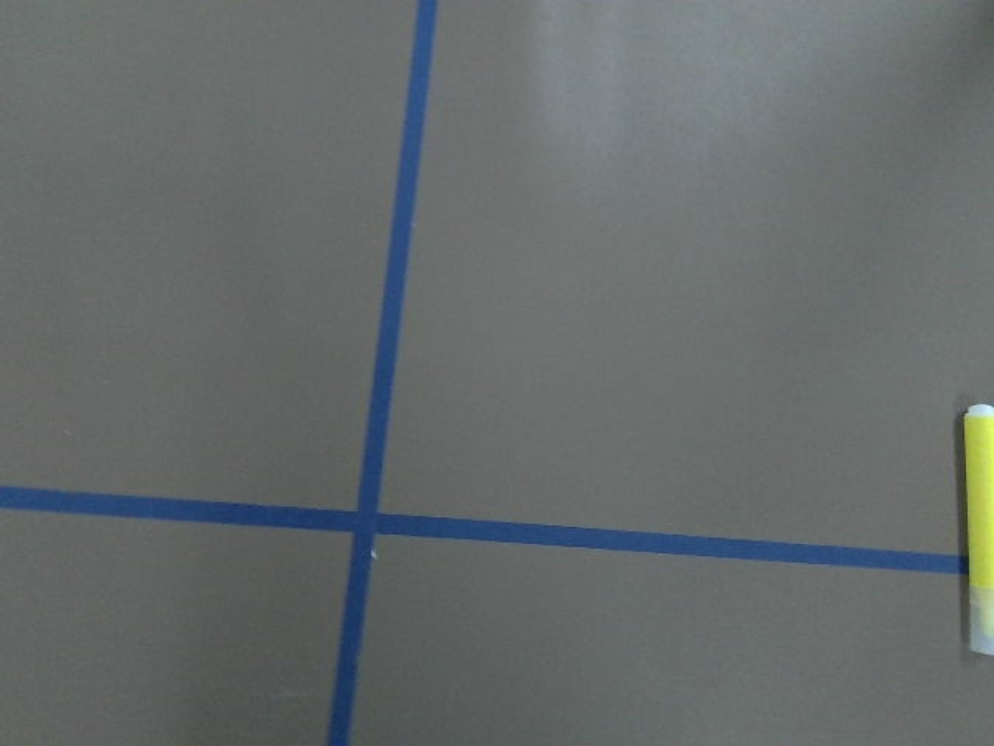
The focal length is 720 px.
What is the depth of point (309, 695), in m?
0.345
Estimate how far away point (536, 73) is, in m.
0.382
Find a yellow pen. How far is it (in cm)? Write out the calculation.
Pixel: (979, 529)
Endpoints: (978, 404), (978, 653)
Size in pixels = 653 - 404 = 249 px
Real size: about 13.9 cm
Distance from the camera = focal length * real size / size in pixels = 720 * 13.9 / 249 = 40.2 cm
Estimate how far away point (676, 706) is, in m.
0.371
